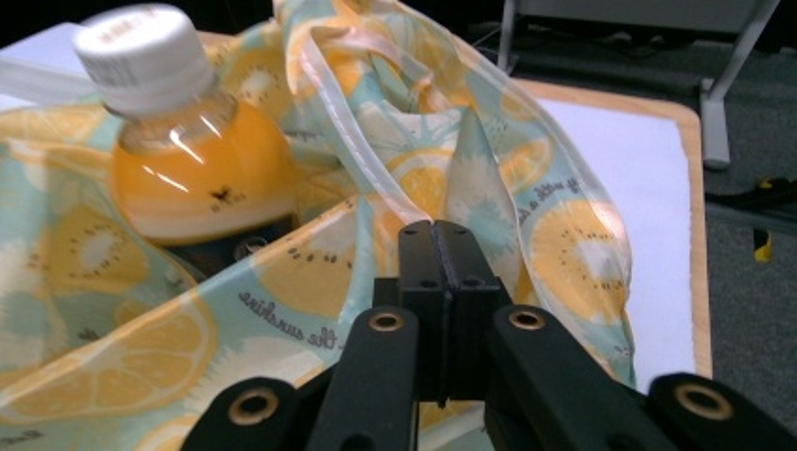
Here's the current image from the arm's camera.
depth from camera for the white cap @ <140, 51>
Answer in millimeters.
102 mm

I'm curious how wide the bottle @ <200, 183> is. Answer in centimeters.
4.9 cm

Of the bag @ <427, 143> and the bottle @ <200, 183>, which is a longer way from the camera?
the bag

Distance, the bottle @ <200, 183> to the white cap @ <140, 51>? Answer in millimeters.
38 mm

